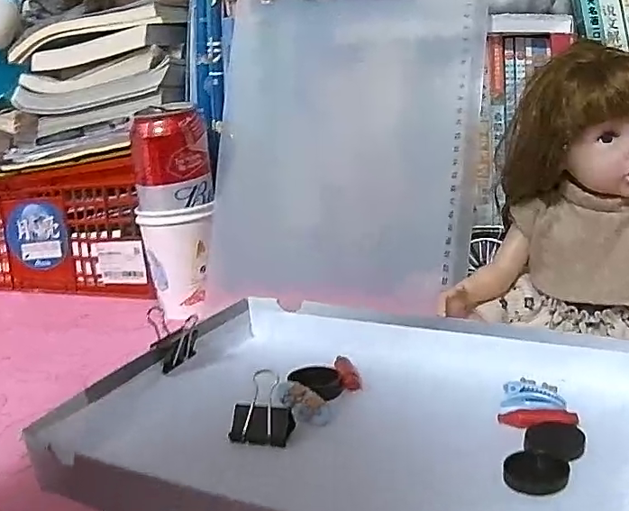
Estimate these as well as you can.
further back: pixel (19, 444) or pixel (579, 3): pixel (579, 3)
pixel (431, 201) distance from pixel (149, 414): 25.7 cm
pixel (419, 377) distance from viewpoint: 41.9 cm
